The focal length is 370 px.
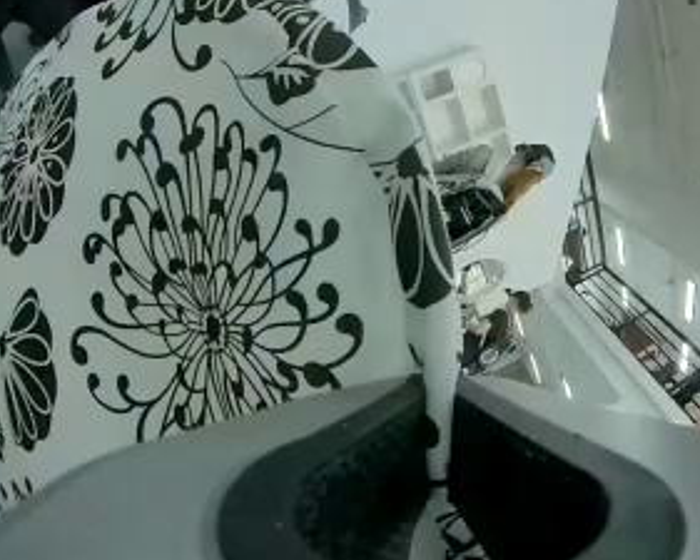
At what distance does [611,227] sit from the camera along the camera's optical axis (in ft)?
22.172

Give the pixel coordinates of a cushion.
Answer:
[165,227]

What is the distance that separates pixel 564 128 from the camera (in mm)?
2695

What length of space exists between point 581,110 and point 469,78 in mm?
1179

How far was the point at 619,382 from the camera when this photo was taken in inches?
162.89

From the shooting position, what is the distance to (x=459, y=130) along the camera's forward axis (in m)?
2.612

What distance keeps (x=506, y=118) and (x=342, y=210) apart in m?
3.059

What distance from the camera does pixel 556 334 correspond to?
5458mm

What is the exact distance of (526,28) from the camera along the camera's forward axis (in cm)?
223.0

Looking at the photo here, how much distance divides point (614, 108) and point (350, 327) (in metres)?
7.825

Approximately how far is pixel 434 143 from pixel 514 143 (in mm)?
725

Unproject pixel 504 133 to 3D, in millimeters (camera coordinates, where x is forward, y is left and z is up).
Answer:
(2601, -1194, 1135)

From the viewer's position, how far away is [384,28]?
2270mm

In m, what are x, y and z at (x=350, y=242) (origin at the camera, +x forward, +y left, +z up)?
(0.118, 0.000, 0.011)

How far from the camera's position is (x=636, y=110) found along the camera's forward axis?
4900 mm
